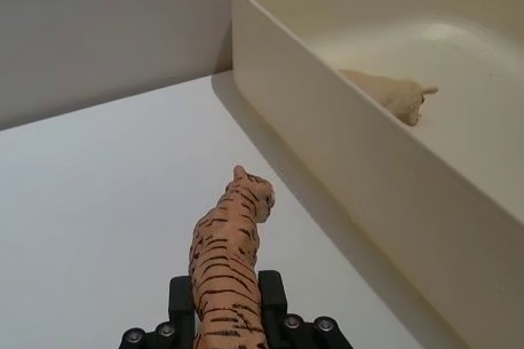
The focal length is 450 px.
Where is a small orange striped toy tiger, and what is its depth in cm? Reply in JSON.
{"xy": [231, 348], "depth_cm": 14.3}
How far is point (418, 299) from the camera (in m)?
0.22
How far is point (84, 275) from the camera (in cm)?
21.2
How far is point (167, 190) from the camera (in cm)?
25.5
